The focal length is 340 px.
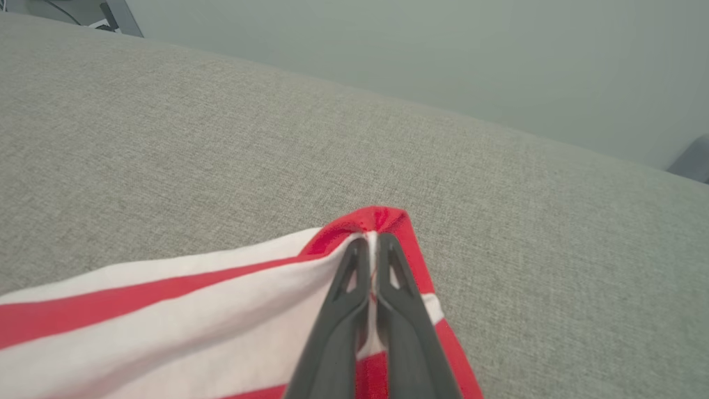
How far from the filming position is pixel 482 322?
0.381 feet

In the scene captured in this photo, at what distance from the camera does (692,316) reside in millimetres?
116

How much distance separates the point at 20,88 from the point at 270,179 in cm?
19.4

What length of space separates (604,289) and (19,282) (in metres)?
0.223

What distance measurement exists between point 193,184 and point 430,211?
0.354ft

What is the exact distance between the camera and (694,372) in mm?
103

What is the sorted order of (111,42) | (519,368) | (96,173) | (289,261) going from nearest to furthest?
(519,368)
(289,261)
(96,173)
(111,42)

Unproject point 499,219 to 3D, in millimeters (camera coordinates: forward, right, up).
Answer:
(146, 63, -9)

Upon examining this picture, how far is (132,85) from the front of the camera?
0.723 ft

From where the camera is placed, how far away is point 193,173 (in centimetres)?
16.6

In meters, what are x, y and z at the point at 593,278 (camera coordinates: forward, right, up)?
(0.127, 0.092, -0.031)

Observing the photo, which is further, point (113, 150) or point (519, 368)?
point (113, 150)

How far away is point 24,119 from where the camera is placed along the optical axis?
0.651ft

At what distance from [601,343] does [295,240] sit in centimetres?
11.5

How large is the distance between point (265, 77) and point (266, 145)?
7.2cm

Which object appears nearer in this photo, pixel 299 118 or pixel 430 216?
pixel 430 216

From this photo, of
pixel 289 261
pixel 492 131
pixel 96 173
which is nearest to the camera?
pixel 289 261

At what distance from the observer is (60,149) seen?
0.179 m

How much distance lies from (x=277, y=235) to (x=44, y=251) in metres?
0.094

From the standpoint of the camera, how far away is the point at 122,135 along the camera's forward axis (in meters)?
0.185

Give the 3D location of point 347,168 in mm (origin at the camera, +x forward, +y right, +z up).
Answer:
(168, -4, 15)

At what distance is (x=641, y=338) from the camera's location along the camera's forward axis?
0.111 meters

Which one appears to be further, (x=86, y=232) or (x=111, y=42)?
(x=111, y=42)
